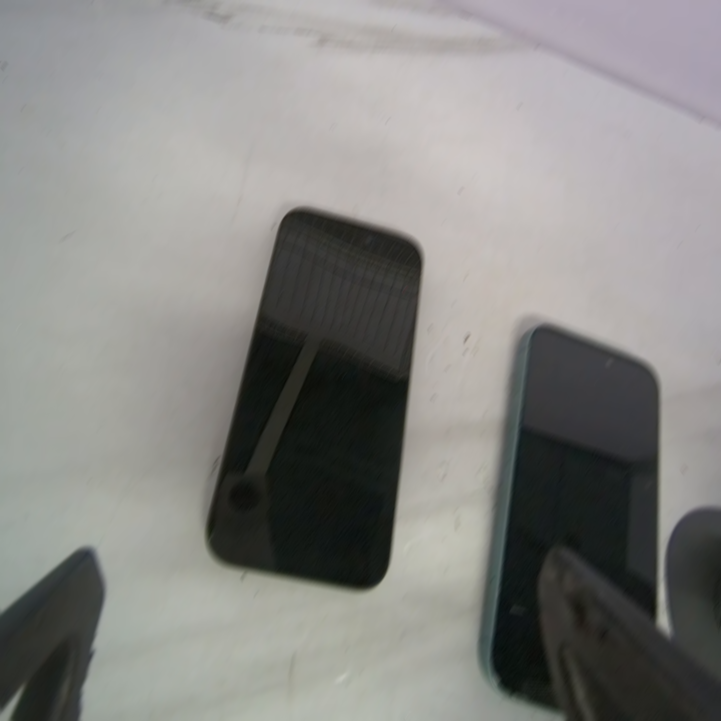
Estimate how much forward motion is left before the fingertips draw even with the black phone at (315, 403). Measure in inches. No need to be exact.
4 inches.
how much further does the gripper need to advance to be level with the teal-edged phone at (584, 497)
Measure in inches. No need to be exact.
3 inches.
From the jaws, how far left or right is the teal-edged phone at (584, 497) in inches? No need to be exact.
5 inches right.
